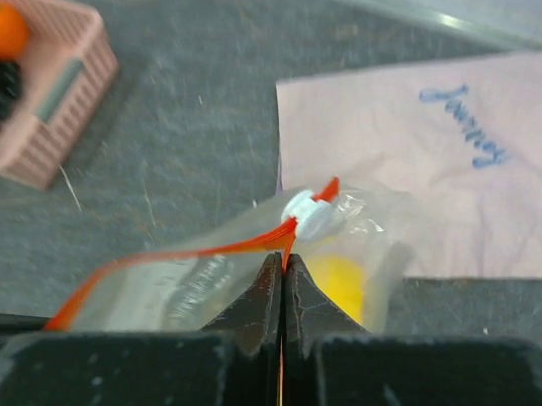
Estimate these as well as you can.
does the spot at pixel column 160, row 146 sit closer to the lens than the spot at pixel column 36, row 124 does
Write 1 for yes and 0 for no.
Answer: 0
does the spot at pixel column 144, row 13 sit closer to the lens than the spot at pixel column 395, row 209 does
Write 1 for yes and 0 for no.
Answer: 0
How far do you reckon the spot at pixel column 180, row 130 is from the spot at pixel column 36, row 124 (centimetres)? Reply in plain English.
Answer: 15.2cm
distance from camera to the spot at pixel column 180, row 130 (centimetres)? Reply in plain English.
Answer: I'd estimate 49.4cm.
Estimate, in the real 3D scene, the distance from the spot at pixel column 160, row 146 to the spot at pixel column 144, row 13. Report lengths in centimetres. Reply in plain English.
Answer: Around 21.3cm, point to point.
